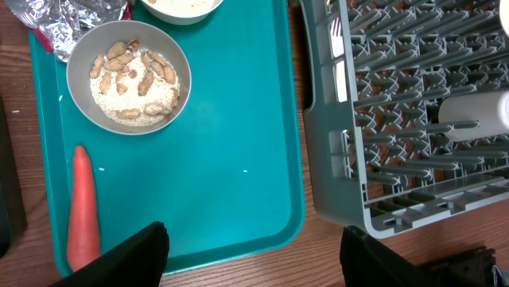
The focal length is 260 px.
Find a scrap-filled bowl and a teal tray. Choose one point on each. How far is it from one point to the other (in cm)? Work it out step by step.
Scrap-filled bowl: pixel (119, 31), depth ≈ 27.6 cm
Teal tray: pixel (221, 188), depth ≈ 34.5 cm
Difference in the image plane ≈ 20.6 cm
Depth difference = 34.5 - 27.6 = 6.9 cm
Distance = sqrt(difference in the image plane^2 + depth difference^2) = sqrt(20.6^2 + 6.9^2) = 21.7 cm
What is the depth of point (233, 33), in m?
0.351
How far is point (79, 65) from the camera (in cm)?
26.6
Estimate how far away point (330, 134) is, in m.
0.337
